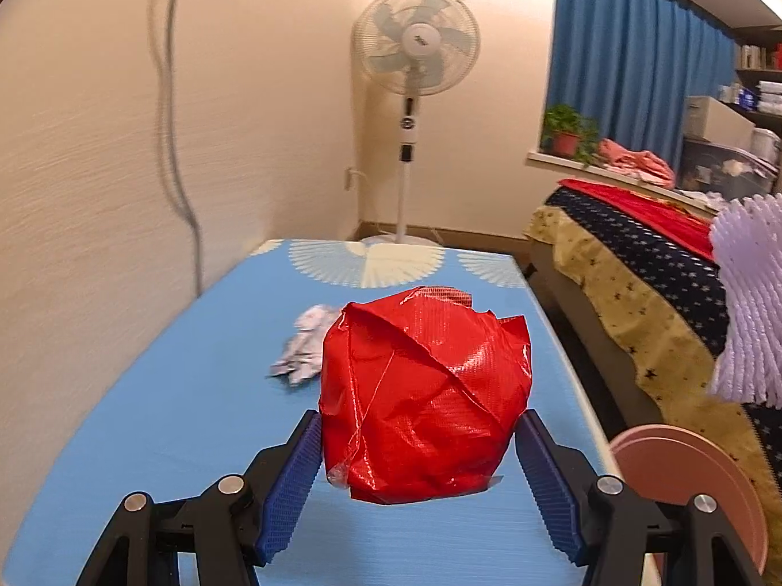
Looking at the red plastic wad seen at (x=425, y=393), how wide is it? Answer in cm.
approximately 7.2 centimeters
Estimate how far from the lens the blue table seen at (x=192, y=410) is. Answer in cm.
approximately 26.2 centimeters
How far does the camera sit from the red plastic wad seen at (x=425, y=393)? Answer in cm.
approximately 10.8 centimeters
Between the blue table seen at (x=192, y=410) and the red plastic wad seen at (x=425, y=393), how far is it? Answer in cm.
approximately 26.3 centimeters
